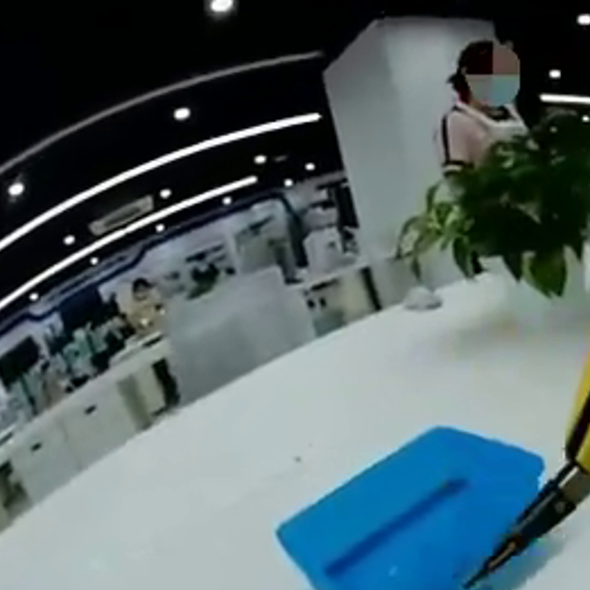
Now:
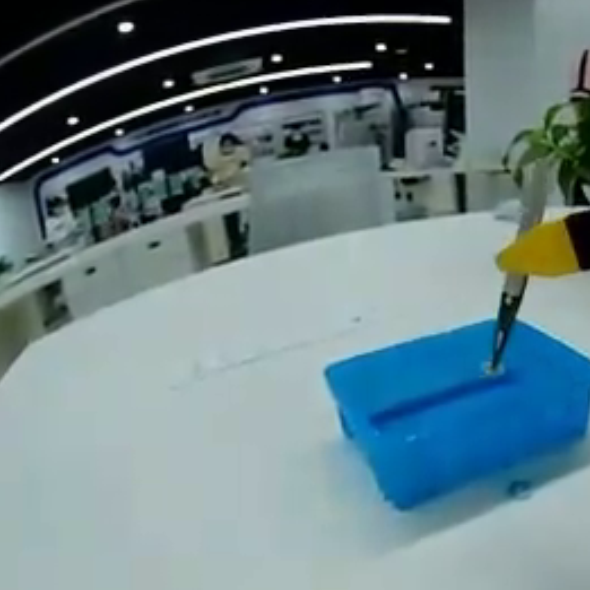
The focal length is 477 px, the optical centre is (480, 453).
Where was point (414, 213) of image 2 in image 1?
[332, 321]
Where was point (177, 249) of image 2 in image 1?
[114, 410]
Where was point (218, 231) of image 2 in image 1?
[150, 383]
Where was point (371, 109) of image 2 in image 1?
[266, 223]
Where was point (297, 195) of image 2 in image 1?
[215, 328]
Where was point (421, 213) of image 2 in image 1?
[339, 319]
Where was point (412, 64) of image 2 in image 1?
[294, 168]
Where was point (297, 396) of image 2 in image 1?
[259, 552]
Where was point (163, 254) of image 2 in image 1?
[102, 417]
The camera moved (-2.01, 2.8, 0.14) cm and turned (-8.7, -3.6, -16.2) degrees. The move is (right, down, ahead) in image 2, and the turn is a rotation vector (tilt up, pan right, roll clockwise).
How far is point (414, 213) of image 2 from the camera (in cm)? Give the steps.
Match in image 1: (332, 321)
Lens distortion: too large to triangulate
Depth ~ 340.3 cm
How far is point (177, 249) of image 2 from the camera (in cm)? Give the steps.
Match in image 1: (114, 410)
Lens distortion: too large to triangulate
Depth ~ 191.9 cm
